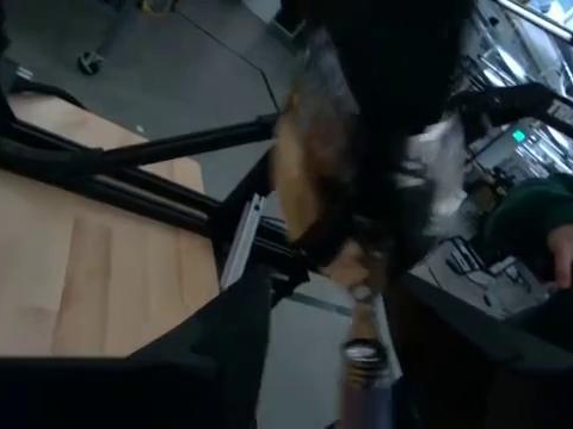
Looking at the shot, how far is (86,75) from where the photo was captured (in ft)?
7.383

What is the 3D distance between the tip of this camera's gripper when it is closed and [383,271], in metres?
0.026

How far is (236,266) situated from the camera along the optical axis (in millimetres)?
554

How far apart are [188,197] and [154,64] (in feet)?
9.033

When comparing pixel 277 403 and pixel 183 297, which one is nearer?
pixel 183 297

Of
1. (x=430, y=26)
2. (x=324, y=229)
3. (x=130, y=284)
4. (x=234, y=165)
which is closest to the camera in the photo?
(x=430, y=26)

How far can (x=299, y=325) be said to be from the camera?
198.3cm

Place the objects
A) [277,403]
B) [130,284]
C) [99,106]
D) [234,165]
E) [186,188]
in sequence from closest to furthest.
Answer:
[130,284]
[186,188]
[277,403]
[99,106]
[234,165]

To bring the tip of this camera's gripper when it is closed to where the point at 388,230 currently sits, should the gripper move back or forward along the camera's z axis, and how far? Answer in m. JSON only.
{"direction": "back", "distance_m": 0.029}

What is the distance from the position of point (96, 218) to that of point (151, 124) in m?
2.056

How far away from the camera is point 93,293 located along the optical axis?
1.352ft

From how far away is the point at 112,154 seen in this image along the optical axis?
1.559ft

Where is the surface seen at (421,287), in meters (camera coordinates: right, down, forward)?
(0.031, 0.017, 0.088)

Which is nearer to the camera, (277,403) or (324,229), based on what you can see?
(324,229)

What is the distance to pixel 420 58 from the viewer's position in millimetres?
64

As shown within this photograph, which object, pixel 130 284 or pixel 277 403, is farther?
pixel 277 403

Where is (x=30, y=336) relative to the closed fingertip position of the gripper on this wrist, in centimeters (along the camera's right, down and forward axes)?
(-23.8, 8.8, 23.3)

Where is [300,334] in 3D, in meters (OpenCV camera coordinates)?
(0.070, 0.602, 1.933)

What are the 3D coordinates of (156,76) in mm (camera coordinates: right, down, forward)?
(-950, -1012, 2867)

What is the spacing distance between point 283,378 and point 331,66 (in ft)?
5.664

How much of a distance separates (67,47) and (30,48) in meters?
0.269

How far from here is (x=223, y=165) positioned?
2809 mm

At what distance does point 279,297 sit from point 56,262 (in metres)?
0.429

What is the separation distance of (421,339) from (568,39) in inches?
217.42

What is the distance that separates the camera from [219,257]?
0.585 m

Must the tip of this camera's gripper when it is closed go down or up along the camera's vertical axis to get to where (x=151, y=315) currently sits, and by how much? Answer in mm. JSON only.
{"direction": "down", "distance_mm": 95}

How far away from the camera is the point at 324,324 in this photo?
2.153 metres
